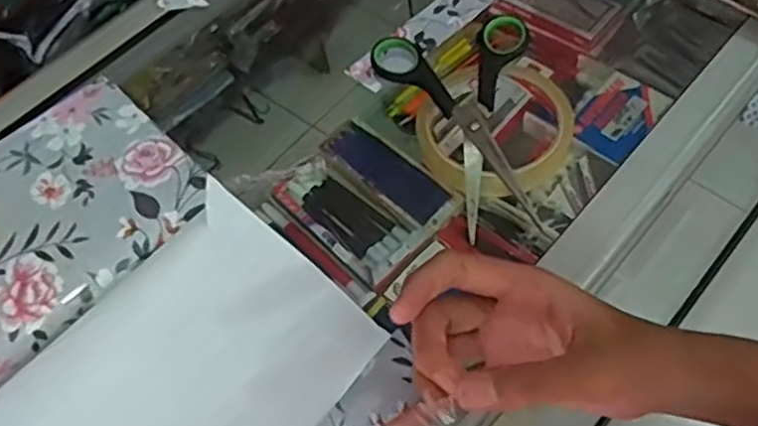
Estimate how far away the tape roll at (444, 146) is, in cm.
42.7
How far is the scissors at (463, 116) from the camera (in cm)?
42.0
